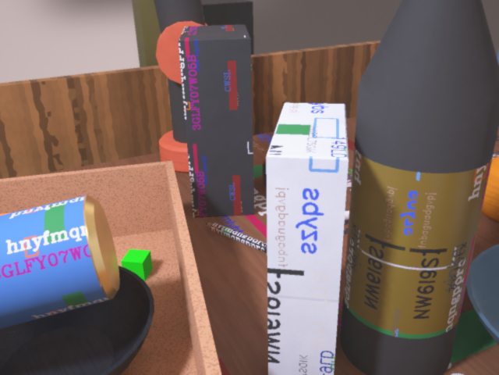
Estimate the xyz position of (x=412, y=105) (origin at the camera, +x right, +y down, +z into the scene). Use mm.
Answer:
(80, -40, 238)

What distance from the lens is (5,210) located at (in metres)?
0.448

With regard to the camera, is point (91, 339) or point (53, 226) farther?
point (91, 339)

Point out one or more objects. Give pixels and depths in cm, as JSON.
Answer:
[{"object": "pen", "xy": [238, 237], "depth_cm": 47.1}, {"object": "box", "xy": [218, 119], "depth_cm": 47.5}]

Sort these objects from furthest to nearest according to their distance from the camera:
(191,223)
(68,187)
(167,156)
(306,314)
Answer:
(167,156) → (191,223) → (68,187) → (306,314)

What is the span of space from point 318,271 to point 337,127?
0.079 meters

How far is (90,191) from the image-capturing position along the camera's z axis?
18.05 inches

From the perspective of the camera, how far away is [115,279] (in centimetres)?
30.1

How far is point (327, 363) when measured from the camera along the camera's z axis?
285 mm

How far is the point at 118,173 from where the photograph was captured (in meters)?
0.457

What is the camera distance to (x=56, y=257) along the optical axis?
26.8 centimetres

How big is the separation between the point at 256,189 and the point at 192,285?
29.8 centimetres

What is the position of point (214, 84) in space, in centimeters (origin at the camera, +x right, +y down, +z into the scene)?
(-3.4, -9.7, 46.1)

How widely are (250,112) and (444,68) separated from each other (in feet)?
0.851

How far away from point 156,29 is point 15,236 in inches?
53.54

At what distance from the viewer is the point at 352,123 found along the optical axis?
2.618ft

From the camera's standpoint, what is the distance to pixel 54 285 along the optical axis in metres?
0.270

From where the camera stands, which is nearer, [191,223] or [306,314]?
[306,314]
